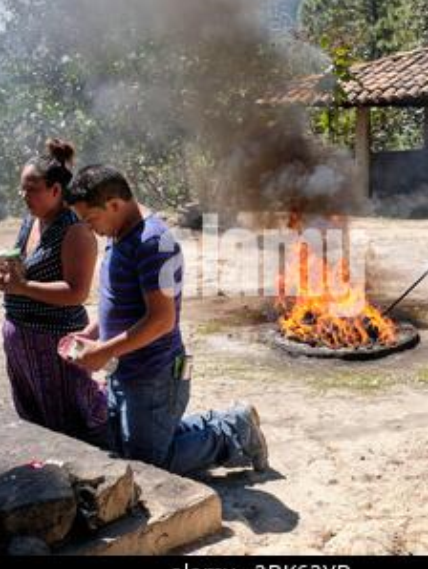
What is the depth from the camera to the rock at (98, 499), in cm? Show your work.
Edges: (74, 490), (140, 490)
Actual size parallel to the image plane ≈ 23.7 cm
Size in the image = 140 - 74 = 66 px
Focal length ≈ 800 px
Depth = focal length · actual size / size in the image = 800 · 23.7 / 66 = 287.3 cm
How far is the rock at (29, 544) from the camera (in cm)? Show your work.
Edges: (7, 548), (50, 548)
Actual size parallel to the image plane ≈ 14.2 cm
Size in the image = 50 - 7 = 43 px
Depth = focal length · actual size / size in the image = 800 · 14.2 / 43 = 264.2 cm
